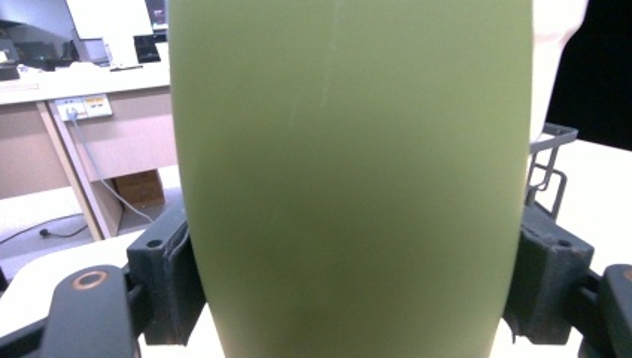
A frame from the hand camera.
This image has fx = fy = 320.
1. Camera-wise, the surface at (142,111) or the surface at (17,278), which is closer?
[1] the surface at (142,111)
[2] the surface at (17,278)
2
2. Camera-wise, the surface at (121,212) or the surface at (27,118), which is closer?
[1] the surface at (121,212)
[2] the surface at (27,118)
2
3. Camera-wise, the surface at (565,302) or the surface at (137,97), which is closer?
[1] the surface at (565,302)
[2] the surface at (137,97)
1
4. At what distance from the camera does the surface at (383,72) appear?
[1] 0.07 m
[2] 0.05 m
2
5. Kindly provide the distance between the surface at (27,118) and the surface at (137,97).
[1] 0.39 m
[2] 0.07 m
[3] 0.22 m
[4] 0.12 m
1
